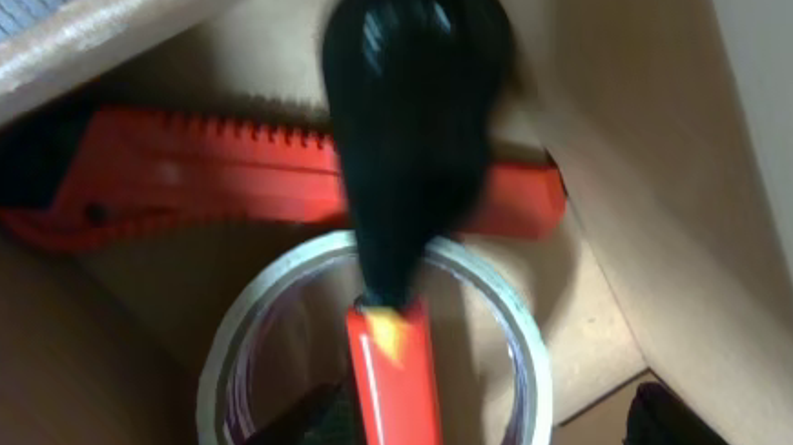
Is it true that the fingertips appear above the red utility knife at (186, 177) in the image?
no
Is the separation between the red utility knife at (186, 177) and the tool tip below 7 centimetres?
no
